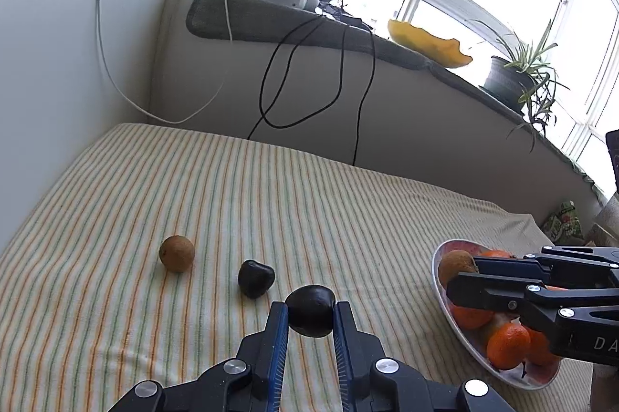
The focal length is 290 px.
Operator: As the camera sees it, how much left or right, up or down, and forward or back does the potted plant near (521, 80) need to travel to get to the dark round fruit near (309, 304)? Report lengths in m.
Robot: left 0.471; down 0.375; back 0.332
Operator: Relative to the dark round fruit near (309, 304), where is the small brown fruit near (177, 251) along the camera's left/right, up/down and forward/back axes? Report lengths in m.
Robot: left 0.088; up 0.019; forward 0.058
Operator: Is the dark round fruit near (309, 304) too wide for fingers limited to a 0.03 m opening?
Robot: No.
